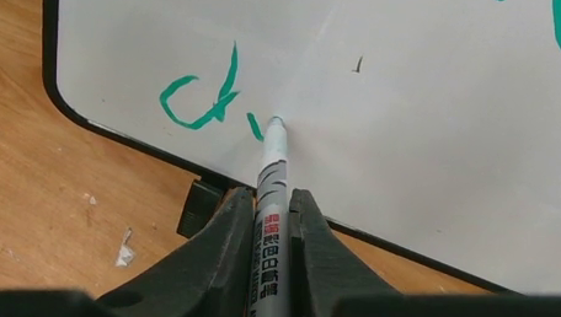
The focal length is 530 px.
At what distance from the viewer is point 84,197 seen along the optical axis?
24.3 cm

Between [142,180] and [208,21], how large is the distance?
9.9 centimetres

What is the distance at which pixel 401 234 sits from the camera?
22.1cm

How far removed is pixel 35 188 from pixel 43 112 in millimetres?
35

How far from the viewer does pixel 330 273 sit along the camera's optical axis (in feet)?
0.288

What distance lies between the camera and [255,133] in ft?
0.668

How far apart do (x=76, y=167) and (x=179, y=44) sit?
0.093 metres

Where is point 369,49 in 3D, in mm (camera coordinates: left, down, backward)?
(-29, -35, -168)

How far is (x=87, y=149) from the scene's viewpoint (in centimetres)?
24.6

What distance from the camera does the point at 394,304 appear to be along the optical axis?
34 millimetres

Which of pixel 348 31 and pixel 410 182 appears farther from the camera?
pixel 410 182

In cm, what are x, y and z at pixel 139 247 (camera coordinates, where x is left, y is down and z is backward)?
(6.3, 4.0, -24.3)

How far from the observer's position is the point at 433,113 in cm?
17.9

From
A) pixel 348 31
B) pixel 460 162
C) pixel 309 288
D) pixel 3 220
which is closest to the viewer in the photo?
pixel 309 288

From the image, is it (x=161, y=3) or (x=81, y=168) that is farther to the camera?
(x=81, y=168)

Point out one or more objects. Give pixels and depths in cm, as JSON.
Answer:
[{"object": "grey marker", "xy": [271, 224], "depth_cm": 12.7}, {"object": "board", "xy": [517, 161], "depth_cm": 18.3}]

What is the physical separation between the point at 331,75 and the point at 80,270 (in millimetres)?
143

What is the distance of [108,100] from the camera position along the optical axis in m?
0.211
